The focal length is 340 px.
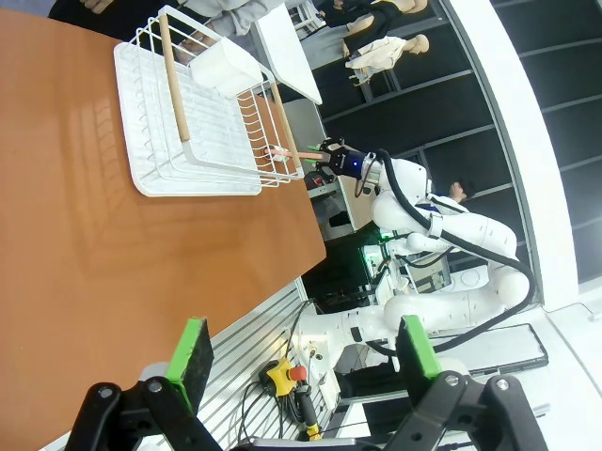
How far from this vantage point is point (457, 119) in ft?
11.787

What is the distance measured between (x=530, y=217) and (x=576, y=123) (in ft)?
4.366

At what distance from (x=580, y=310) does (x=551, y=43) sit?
310.3 cm

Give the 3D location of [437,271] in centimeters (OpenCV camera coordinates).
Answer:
(121.5, 35.9, 284.7)

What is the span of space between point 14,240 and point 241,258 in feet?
1.554

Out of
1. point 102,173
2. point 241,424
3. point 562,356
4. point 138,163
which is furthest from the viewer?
point 562,356

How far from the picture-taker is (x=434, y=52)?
341.1cm

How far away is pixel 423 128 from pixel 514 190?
52.61 inches

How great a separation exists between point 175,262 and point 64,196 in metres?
0.217

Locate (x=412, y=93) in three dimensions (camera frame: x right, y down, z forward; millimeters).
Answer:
(1322, -1624, 3672)

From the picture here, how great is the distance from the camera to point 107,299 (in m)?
0.391

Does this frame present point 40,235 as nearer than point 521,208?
Yes

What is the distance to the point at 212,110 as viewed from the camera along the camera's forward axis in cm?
75.8

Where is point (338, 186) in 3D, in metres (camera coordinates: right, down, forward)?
(0.232, -0.274, 2.099)

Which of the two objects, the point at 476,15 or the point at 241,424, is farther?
the point at 476,15

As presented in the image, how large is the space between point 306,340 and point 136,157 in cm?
71.8

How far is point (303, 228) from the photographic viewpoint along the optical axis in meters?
1.083

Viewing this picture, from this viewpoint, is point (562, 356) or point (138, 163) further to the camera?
point (562, 356)

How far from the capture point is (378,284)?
6.299 feet

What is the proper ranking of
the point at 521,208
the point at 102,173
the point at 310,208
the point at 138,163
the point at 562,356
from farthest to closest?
1. the point at 521,208
2. the point at 562,356
3. the point at 310,208
4. the point at 138,163
5. the point at 102,173

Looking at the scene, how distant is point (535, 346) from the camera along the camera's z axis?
250.1cm

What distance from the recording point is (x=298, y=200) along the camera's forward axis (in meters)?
1.118

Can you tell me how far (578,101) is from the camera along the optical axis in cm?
285.2
